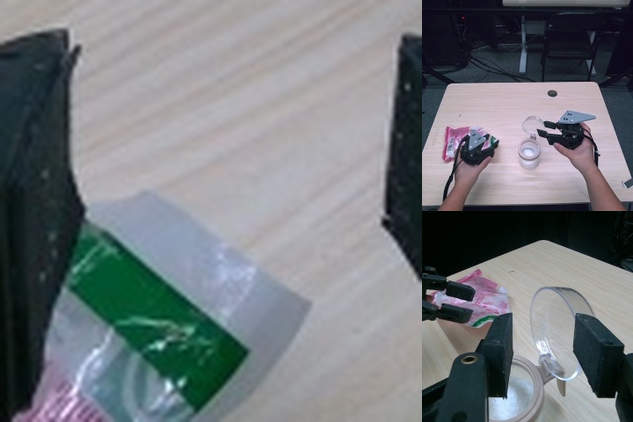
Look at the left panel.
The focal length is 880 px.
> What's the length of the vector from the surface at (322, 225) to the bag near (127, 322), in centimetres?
Looks like 8.1 centimetres.
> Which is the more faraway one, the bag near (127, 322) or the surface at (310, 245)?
The surface at (310, 245).
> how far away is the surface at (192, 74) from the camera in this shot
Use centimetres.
Maybe 24.0 centimetres.
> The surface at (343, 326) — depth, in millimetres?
It's 199 millimetres away.
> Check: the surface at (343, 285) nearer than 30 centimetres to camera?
Yes
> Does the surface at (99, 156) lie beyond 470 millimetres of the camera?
No
